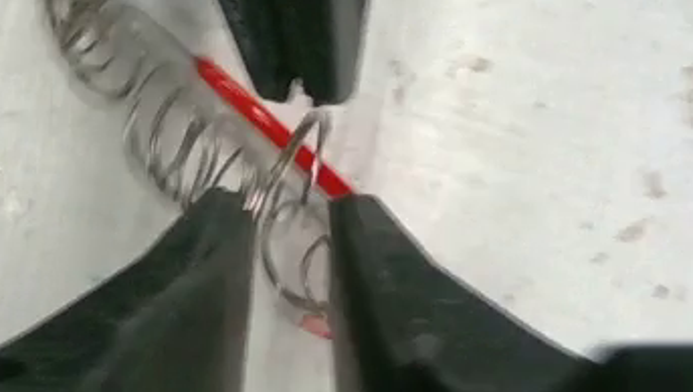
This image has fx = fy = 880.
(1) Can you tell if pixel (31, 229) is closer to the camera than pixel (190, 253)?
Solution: no
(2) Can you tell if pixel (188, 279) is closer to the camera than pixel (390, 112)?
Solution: yes
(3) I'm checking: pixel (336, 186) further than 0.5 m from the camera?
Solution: no
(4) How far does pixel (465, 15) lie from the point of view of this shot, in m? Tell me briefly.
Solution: Somewhere near 0.27 m.
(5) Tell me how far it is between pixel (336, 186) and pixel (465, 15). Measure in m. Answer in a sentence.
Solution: The distance is about 0.07 m.
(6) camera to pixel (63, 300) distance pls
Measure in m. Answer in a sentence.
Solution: It's about 0.25 m away.
